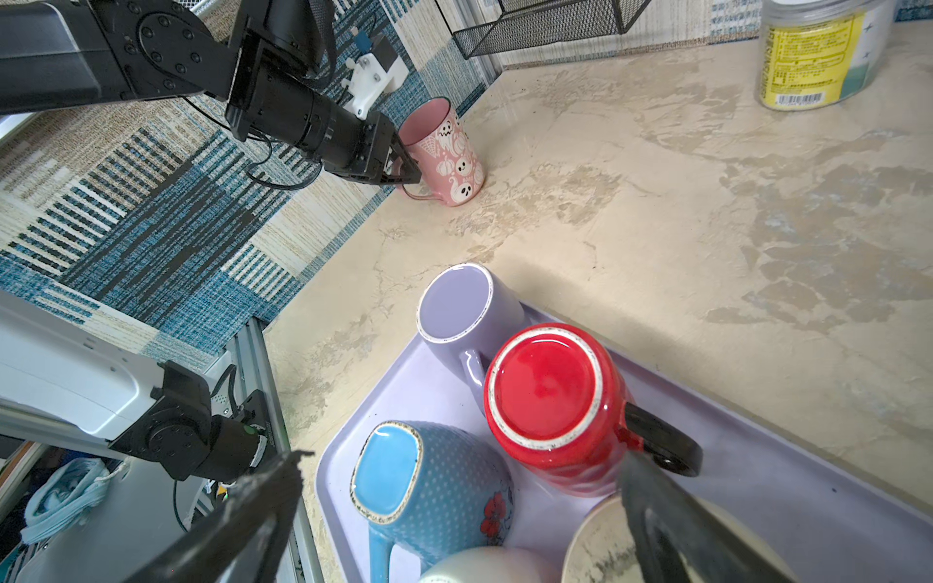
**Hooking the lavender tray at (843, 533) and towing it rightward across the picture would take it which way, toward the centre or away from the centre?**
Away from the centre.

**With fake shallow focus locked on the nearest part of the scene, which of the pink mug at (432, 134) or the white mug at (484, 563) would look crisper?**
The white mug.

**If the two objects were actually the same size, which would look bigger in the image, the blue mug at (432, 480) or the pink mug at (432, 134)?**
The blue mug.

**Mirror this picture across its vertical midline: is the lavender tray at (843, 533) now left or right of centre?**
Left.

